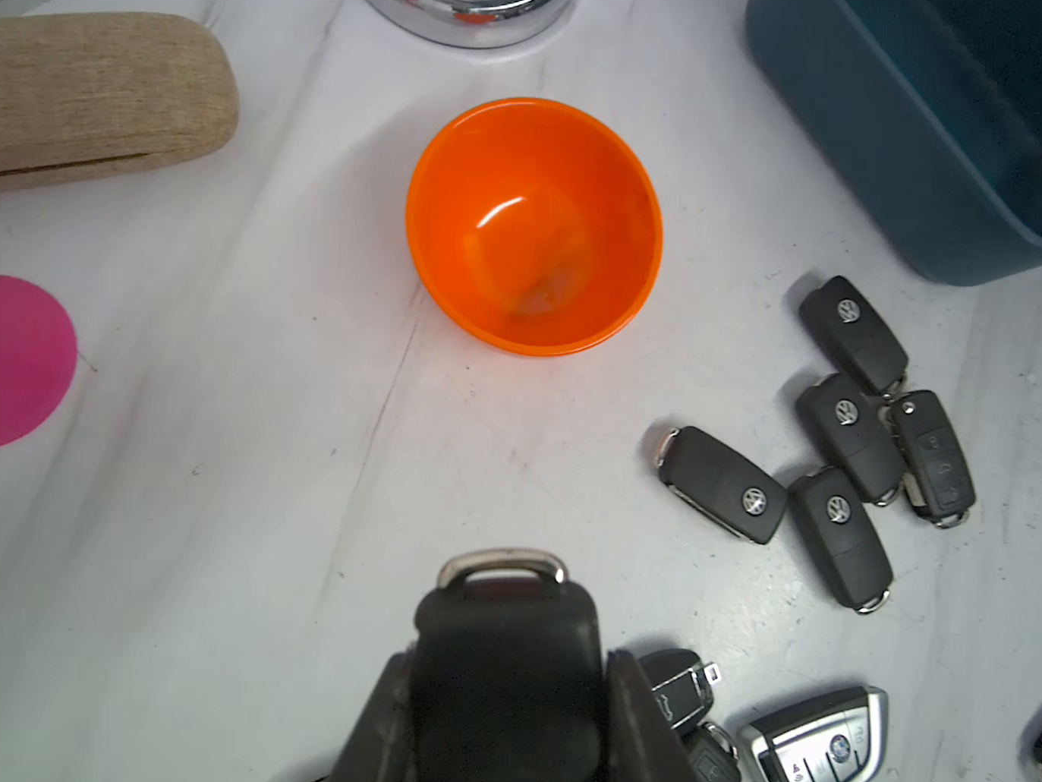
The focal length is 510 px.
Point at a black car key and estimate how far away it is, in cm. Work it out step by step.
Pixel: (707, 473)
Opposite edges: (661, 442), (779, 524)
Size in the image = √((779 − 661)² + (524 − 442)²) = 144 px
Physical size ≈ 6.7 cm
Distance from the camera = focal length × physical size ÷ size in the image = 510 × 6.7 ÷ 144 = 23.7 cm
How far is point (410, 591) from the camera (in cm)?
23.3
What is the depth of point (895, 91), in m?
0.26
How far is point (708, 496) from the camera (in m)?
0.25
